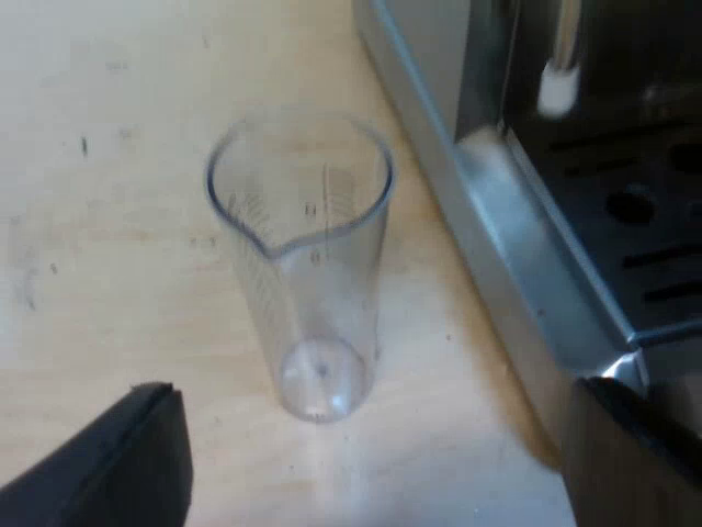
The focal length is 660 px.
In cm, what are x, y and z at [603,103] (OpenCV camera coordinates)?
(10.3, -7.5, 28.3)

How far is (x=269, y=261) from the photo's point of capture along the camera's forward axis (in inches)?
6.84

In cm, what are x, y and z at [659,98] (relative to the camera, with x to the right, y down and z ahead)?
(12.8, -7.8, 28.6)

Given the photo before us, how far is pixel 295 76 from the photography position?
39.1 cm

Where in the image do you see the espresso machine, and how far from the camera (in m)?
[516, 264], 0.241 m

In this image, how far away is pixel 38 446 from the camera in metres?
0.26

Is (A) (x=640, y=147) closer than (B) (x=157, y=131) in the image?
Yes

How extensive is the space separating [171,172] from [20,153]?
8.3 centimetres

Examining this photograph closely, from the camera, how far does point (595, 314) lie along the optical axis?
0.22 meters

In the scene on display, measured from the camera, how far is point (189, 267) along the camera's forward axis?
0.31 meters

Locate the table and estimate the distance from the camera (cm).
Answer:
(99, 220), 32.4 cm

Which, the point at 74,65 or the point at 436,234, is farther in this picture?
the point at 74,65

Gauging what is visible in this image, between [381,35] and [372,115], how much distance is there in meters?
0.04

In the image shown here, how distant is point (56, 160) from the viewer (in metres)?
0.35

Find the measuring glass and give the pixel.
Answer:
(302, 253)

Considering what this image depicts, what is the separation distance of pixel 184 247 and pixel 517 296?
15.9 centimetres

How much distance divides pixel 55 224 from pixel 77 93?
100mm

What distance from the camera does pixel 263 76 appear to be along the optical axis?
0.39m

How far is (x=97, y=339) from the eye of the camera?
0.932 feet

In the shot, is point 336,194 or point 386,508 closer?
point 336,194
